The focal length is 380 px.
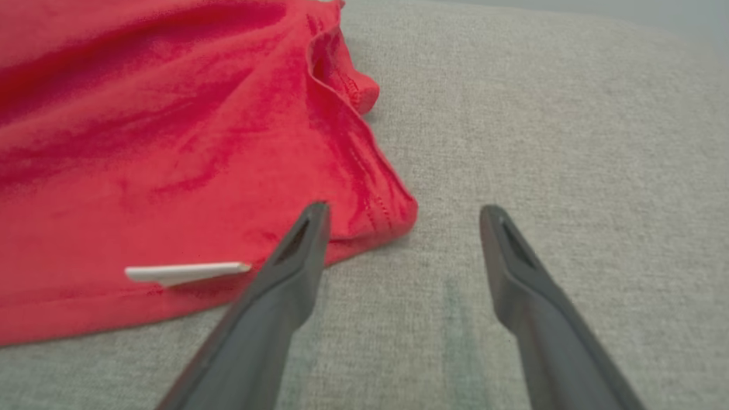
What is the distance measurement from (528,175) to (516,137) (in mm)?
25

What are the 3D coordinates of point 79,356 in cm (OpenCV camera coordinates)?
(-8.4, 4.5, 12.0)

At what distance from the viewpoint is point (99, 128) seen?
6.26 inches

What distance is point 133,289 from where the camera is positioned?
12.4 cm

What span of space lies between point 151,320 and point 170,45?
121 mm

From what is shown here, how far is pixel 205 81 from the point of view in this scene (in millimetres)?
170

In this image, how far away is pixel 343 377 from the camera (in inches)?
4.52

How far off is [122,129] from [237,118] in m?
0.04

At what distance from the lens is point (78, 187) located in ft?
0.49

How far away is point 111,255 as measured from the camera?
0.13 meters

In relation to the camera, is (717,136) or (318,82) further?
(717,136)

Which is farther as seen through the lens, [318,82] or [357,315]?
[318,82]

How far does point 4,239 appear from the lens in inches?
5.33

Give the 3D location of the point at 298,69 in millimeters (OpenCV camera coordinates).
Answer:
(-29, -60, 169)

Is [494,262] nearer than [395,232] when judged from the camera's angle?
Yes

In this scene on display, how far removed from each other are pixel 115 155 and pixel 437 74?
0.516 ft

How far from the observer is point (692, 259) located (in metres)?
0.14
